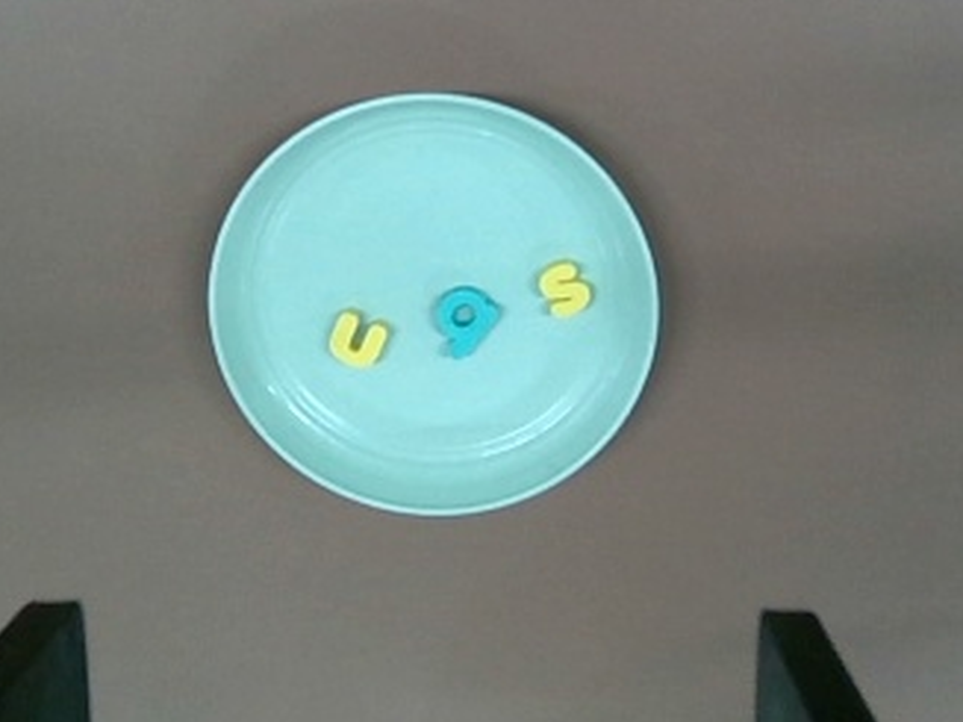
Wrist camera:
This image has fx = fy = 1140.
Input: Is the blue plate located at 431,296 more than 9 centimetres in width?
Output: yes
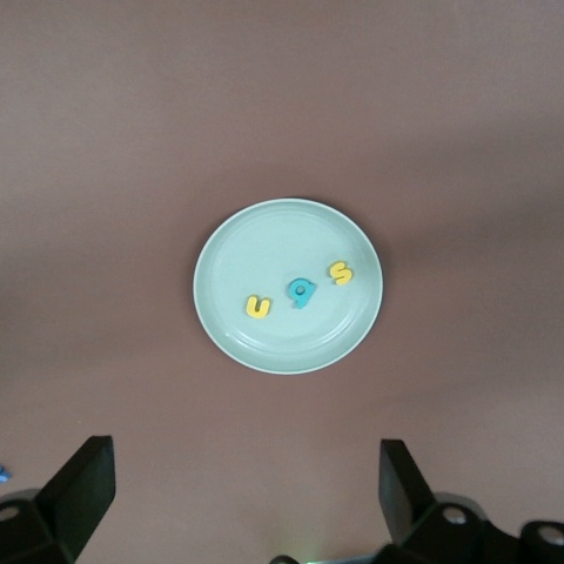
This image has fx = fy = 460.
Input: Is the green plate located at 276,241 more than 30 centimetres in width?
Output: no
